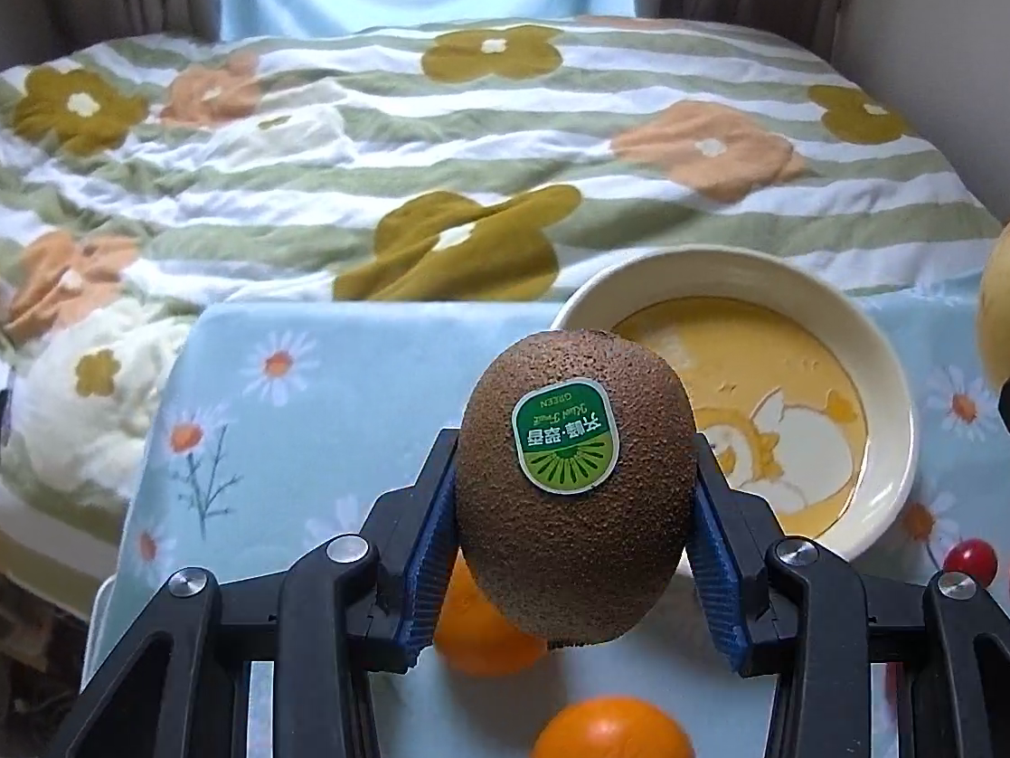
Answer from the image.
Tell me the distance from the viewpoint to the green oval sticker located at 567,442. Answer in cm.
9.0 cm
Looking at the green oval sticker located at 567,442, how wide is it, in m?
0.018 m
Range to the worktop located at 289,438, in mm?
263 mm
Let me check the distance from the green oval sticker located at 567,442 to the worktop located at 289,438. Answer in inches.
9.2 in
